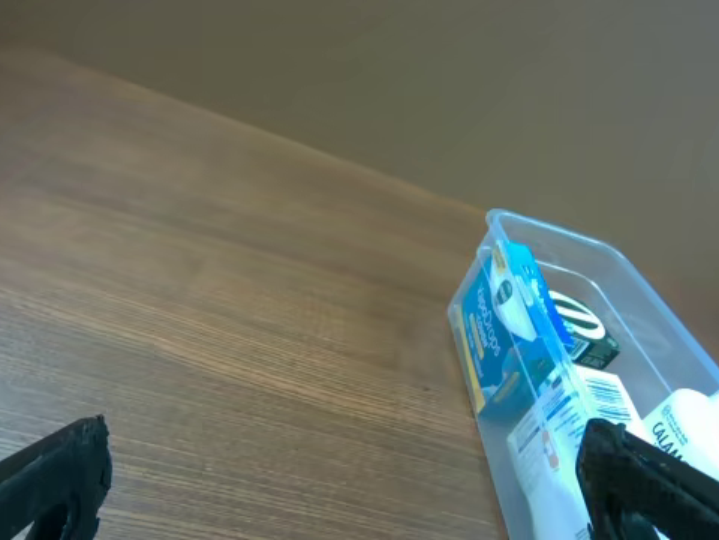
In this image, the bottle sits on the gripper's right.
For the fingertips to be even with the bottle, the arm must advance 124 mm.
